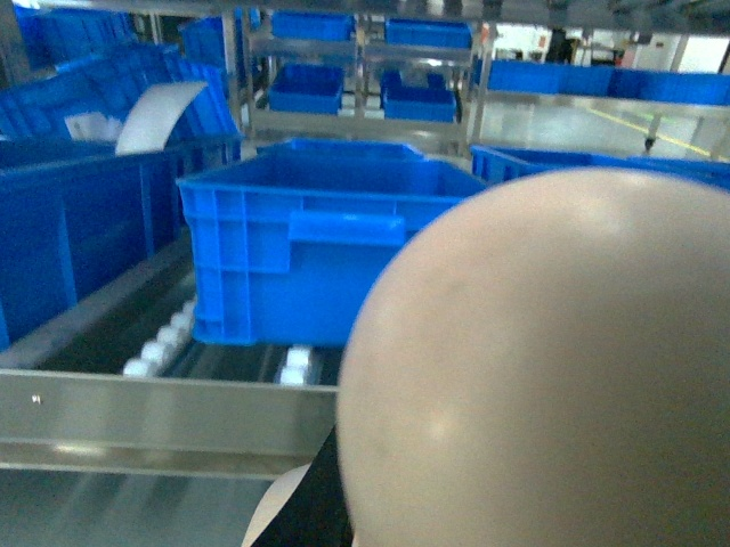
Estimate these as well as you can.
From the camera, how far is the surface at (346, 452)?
0.076 metres.
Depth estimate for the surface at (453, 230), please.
0.076 metres.
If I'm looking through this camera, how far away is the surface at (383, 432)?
0.068 metres.
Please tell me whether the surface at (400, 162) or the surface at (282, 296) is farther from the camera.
The surface at (400, 162).
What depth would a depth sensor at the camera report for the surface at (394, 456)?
0.066 metres.
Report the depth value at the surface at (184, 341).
0.494 metres.
